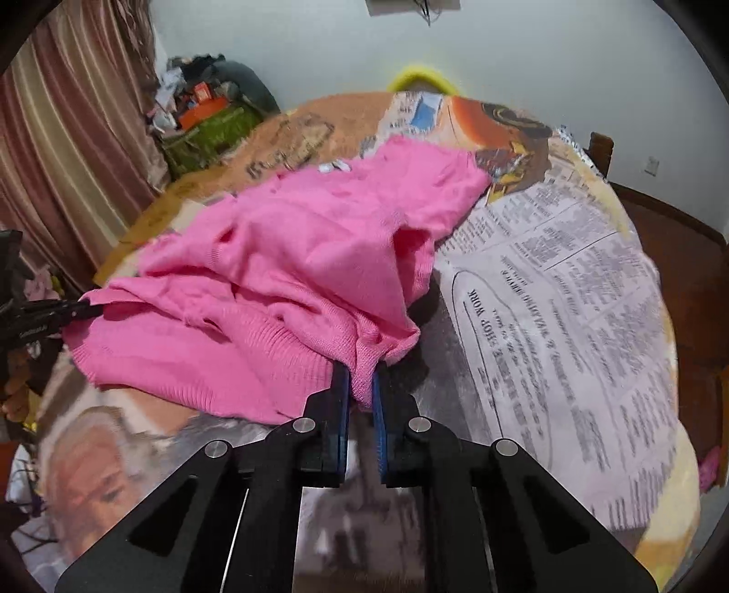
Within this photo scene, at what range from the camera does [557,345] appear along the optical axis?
0.121 metres

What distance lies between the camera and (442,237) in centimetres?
19.9

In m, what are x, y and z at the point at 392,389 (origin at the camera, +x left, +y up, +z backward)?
(-0.013, -0.030, -0.097)

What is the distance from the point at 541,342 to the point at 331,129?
55.8 centimetres

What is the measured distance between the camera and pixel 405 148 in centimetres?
28.3

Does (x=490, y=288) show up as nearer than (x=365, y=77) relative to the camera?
Yes

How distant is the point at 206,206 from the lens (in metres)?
0.503

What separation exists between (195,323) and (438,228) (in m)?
0.191

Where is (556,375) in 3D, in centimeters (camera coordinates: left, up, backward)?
(-10.3, -3.7, -11.5)

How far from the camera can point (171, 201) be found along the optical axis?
0.702 metres

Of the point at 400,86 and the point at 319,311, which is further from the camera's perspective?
the point at 400,86

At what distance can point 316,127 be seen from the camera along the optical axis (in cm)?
53.0

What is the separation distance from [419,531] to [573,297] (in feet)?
0.505

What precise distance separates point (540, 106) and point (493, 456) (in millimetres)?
1454

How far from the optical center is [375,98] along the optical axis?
559 mm

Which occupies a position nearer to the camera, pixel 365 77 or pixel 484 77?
pixel 484 77

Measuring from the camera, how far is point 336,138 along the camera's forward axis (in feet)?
1.552

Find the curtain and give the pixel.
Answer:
[69, 151]
